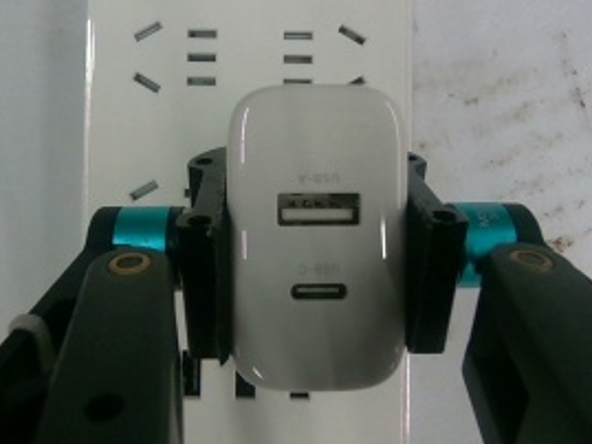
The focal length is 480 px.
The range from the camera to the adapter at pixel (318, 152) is 4 in.
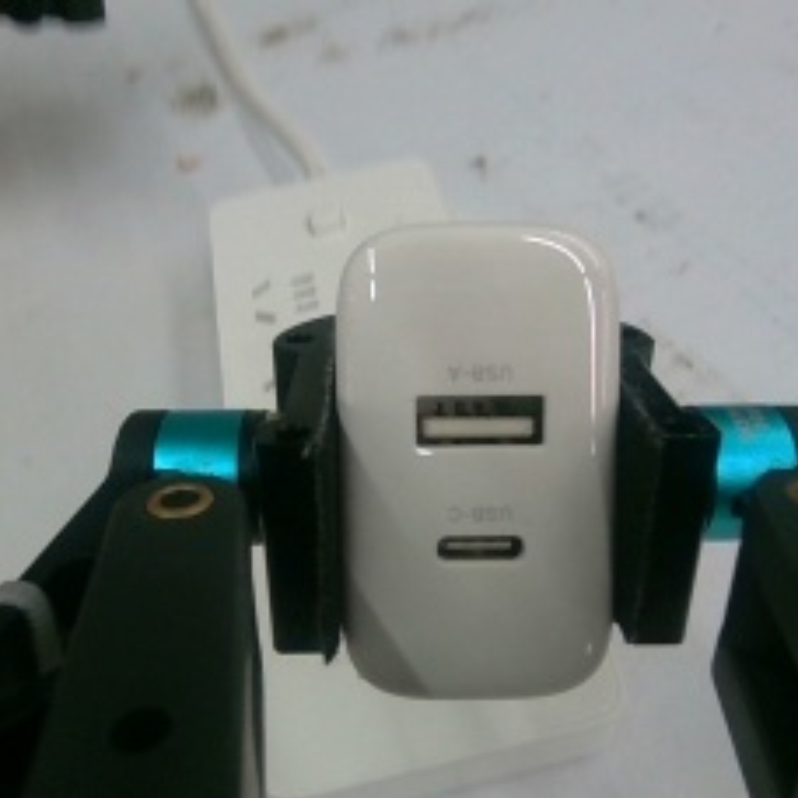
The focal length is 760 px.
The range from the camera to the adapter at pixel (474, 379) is 4 in.
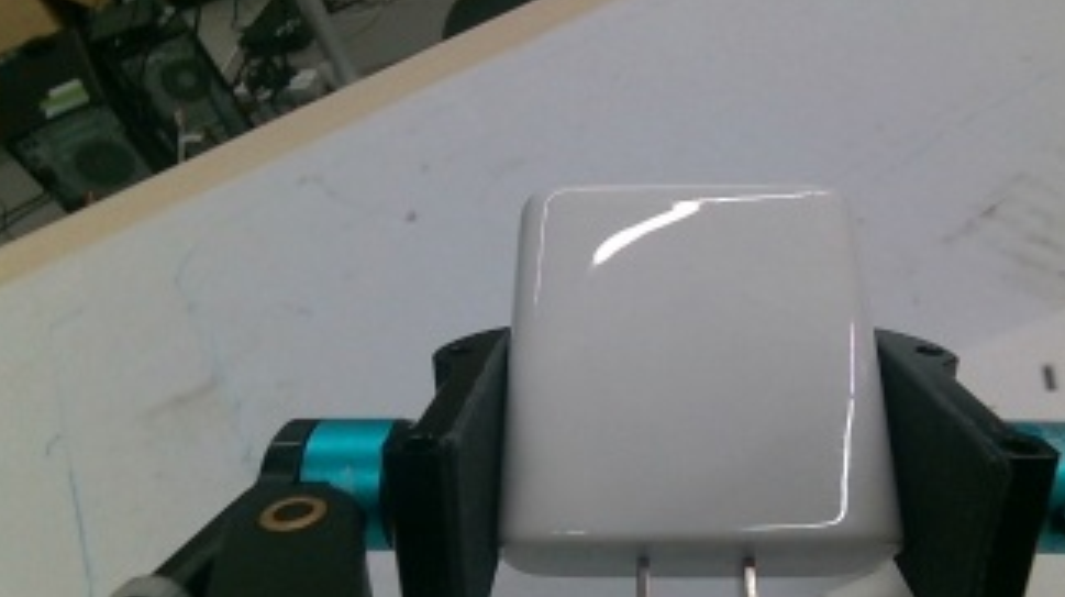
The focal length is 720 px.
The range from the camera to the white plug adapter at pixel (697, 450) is 4 in.
